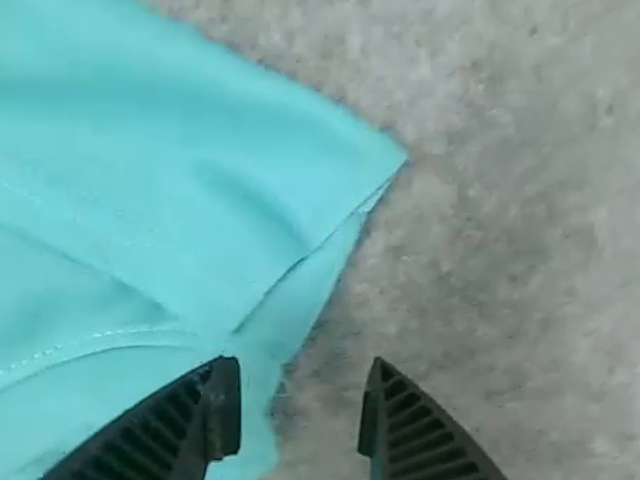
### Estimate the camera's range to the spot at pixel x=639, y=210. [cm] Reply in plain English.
Measured from the camera, the spot at pixel x=639, y=210 is 22.2 centimetres away.

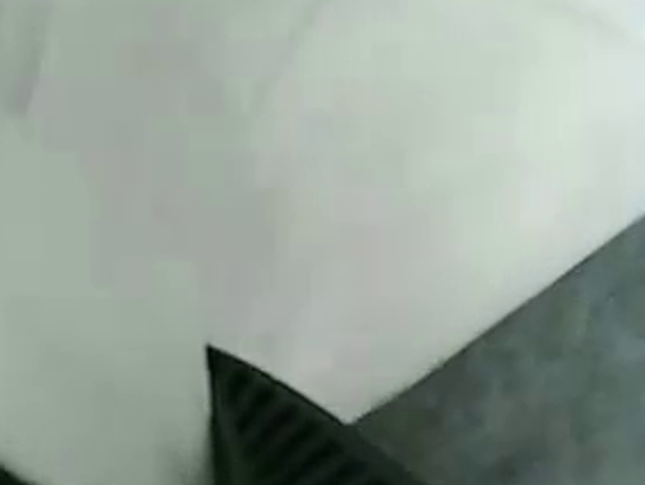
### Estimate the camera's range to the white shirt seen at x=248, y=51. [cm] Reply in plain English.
Measured from the camera, the white shirt seen at x=248, y=51 is 19.5 centimetres away.

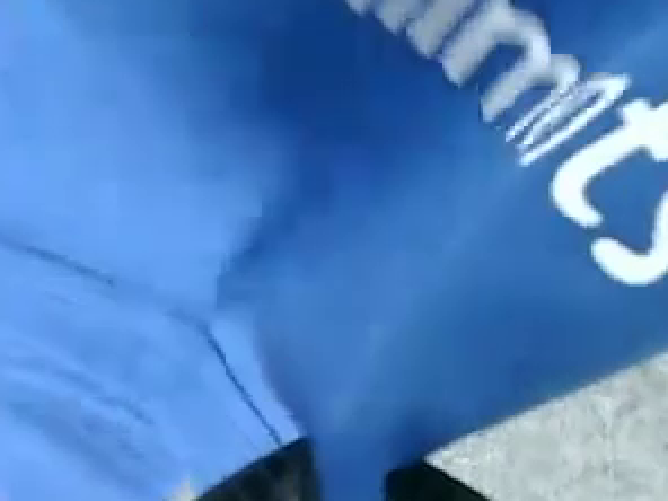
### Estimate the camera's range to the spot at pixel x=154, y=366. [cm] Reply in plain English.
Measured from the camera, the spot at pixel x=154, y=366 is 17.3 centimetres away.

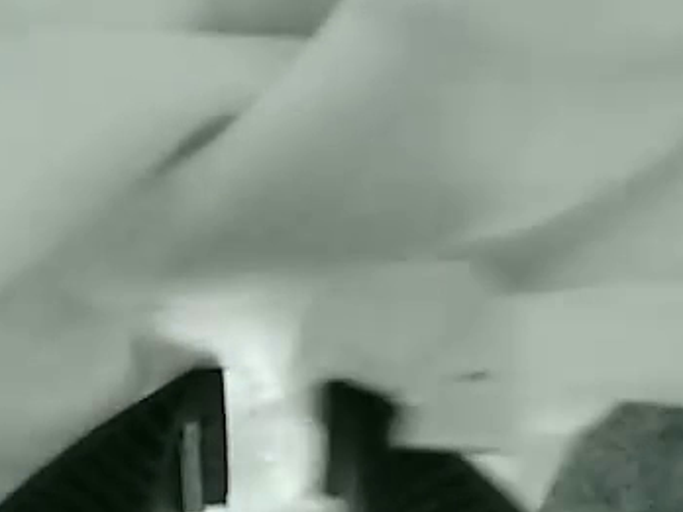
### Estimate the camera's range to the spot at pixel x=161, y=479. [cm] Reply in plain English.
Measured from the camera, the spot at pixel x=161, y=479 is 14.2 centimetres away.

